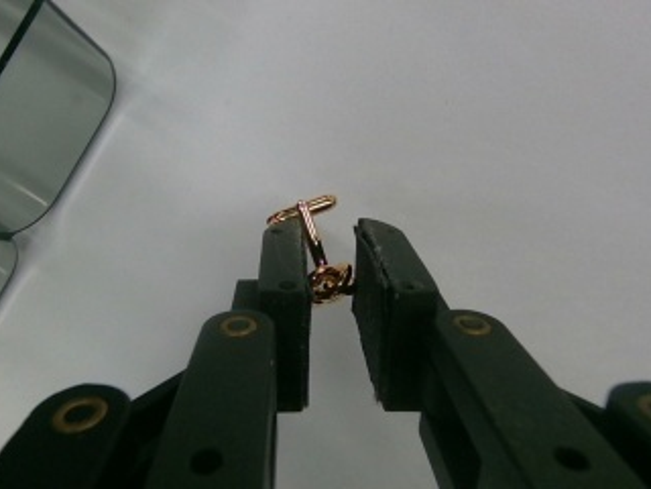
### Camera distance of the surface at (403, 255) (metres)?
0.085 m.

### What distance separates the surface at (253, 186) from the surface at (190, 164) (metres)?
0.021 m.

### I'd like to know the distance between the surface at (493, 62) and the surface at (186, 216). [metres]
0.105 m.

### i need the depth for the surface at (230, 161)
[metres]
0.136 m.

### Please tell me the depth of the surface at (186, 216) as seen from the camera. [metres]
0.136 m.

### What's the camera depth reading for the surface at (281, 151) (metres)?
0.136 m.

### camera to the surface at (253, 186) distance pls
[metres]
0.136 m.

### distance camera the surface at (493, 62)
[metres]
0.135 m.

